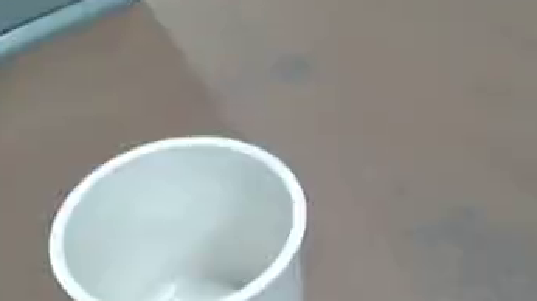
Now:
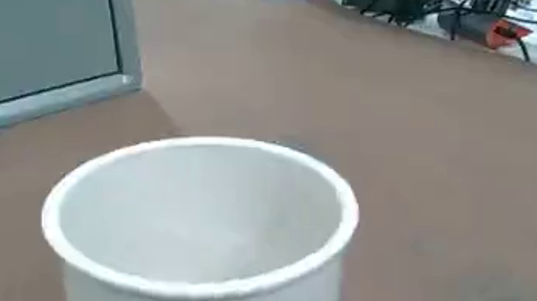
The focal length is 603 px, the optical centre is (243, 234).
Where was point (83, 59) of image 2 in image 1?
out of view
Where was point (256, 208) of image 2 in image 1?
[246, 190]
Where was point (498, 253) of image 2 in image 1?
[474, 187]
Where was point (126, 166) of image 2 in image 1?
[131, 165]
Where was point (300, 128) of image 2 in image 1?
[298, 43]
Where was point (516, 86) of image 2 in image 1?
out of view
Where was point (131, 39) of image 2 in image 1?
out of view
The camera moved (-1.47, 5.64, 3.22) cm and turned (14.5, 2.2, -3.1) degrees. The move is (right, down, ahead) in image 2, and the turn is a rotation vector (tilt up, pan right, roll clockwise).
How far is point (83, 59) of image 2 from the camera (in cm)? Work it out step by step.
Same point in image 1: out of view, so can't triangulate
Estimated depth ≈ 51.7 cm
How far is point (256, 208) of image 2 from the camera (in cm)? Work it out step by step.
Same point in image 1: (246, 190)
Lens distortion: small
With the camera's turn undone = (246, 190) rotated by (-14.5, -2.2, 3.1) degrees = (221, 343)
Shift in y = 343 − 208 = 135 px
Pixels from centre = 343 − 234 = 109 px
Depth = (focal length × move down − pixels from centre × move ahead) ÷ shift = (603 × 5.64 − 109 × 3.22) ÷ 135 = (3400.92 − 350.98) ÷ 135 = 3049.94 ÷ 135 = 22.6 cm
